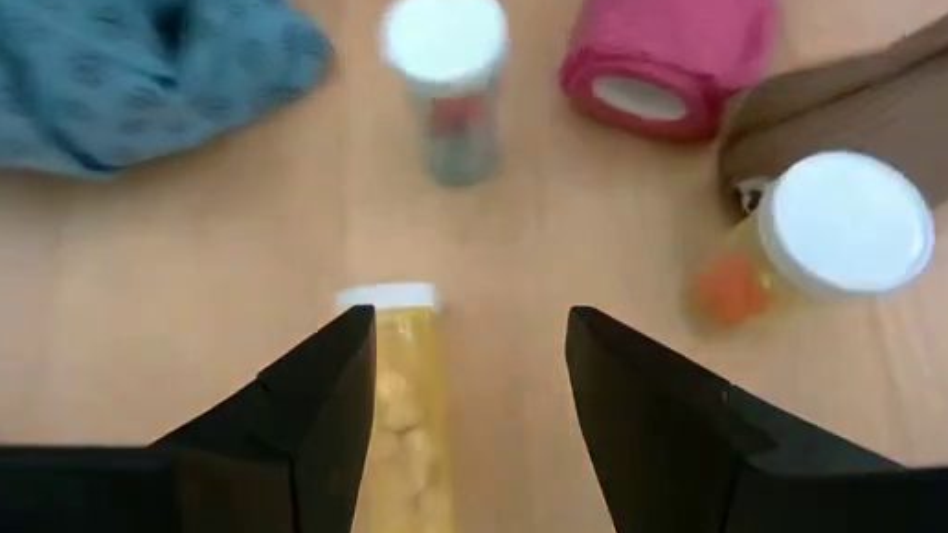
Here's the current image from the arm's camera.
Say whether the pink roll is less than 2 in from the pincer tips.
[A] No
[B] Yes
[A]
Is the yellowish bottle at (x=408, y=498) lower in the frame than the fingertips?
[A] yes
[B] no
[A]
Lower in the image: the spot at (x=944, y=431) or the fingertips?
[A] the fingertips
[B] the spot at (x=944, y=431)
[B]
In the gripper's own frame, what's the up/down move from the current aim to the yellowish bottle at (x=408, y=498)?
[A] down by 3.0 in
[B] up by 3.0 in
[A]
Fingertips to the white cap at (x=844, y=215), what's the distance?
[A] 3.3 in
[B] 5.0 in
[A]
